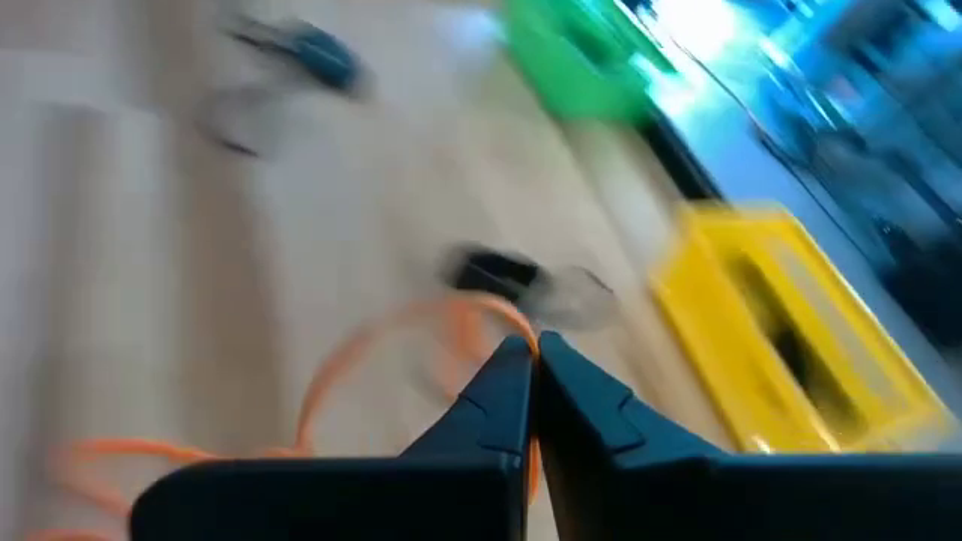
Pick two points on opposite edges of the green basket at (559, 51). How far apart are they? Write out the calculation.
Real span ≈ 12.9 cm
Edge pixels: (516, 61), (668, 61)
Apparent span = 668 - 516 = 152 px
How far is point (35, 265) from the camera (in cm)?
19.3
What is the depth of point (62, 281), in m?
0.193
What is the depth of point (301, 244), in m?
0.245
